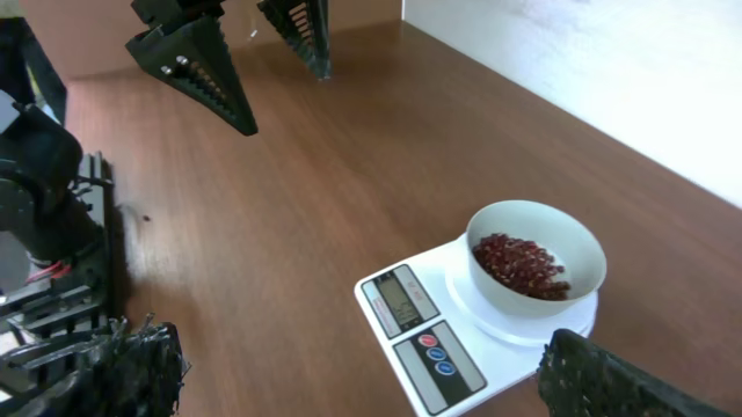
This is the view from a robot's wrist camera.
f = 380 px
Query: Robot self-check: advance 100 millimeters in gripper direction; still short of the white bowl near (x=529, y=220)?
Result: Yes.
Query: How far does the arm still need to advance before the fingertips are even with the display near (x=402, y=308)?
Result: 225 millimeters.
Query: hmm, the white bowl near (x=529, y=220)... left of my hand or right?
Result: Right.
Query: You're trying to reach the display near (x=402, y=308). Move left or right?
Result: Right.
